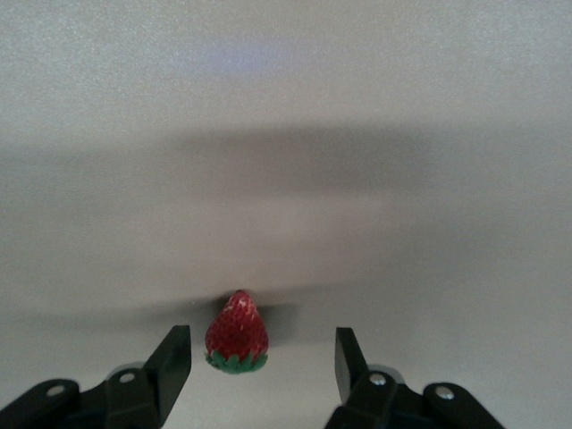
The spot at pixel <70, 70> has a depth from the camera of 13.7cm.
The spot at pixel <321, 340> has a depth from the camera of 19.0cm.
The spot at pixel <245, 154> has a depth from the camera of 15.4cm.
